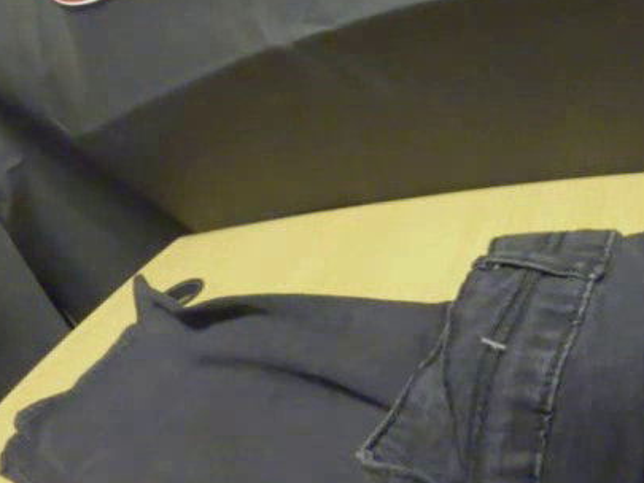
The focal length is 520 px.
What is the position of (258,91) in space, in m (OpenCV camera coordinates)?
(-0.064, -0.161, 0.466)

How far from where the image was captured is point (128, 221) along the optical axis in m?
0.612

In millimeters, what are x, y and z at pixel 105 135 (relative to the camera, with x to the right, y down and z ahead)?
(-255, -145, 552)

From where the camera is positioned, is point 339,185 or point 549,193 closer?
point 549,193

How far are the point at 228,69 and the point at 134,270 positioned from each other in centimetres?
33.2

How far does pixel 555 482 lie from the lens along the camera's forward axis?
12.7 centimetres

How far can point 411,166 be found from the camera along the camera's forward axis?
454 millimetres

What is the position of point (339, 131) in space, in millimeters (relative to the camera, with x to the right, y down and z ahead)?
(13, -115, 462)

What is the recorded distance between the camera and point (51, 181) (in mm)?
623

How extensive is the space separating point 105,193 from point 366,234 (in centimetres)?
35.5

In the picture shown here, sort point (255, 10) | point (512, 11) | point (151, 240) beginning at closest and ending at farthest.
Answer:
point (512, 11) → point (255, 10) → point (151, 240)

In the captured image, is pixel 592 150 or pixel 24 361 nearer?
pixel 592 150

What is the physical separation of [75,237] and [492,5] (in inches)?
23.28

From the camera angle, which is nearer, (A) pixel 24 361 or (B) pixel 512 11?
(B) pixel 512 11

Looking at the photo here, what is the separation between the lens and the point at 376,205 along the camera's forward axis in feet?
1.607

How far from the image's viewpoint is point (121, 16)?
47.2 centimetres

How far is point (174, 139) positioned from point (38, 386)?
1.098 feet

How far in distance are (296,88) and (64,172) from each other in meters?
0.353

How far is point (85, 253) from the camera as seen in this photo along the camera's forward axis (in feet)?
2.181

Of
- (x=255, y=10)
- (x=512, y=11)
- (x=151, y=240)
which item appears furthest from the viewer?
(x=151, y=240)

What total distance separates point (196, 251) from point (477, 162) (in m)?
0.336

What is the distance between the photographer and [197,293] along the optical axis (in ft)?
1.616

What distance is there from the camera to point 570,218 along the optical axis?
13.29 inches
